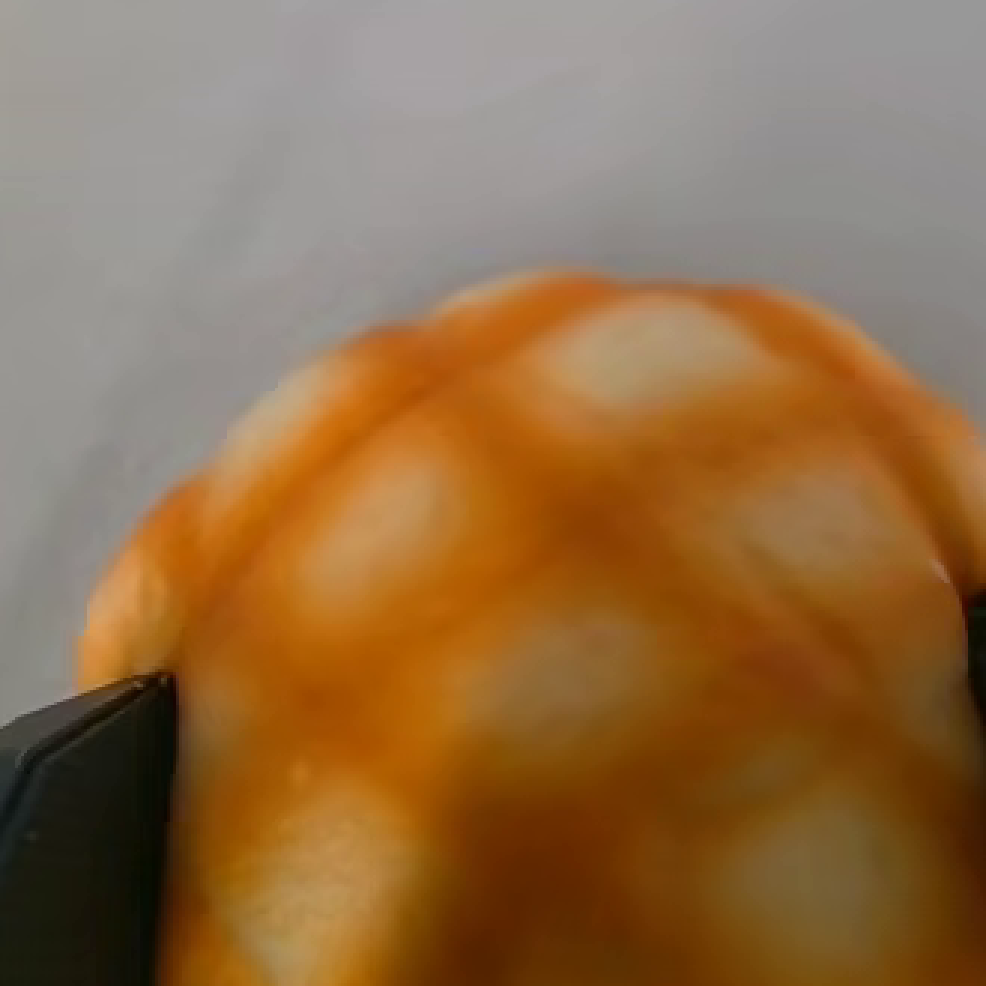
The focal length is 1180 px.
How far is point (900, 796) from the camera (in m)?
0.079
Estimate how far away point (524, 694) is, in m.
0.077
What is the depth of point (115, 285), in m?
0.147
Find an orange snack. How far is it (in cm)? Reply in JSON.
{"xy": [605, 763], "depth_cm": 7.6}
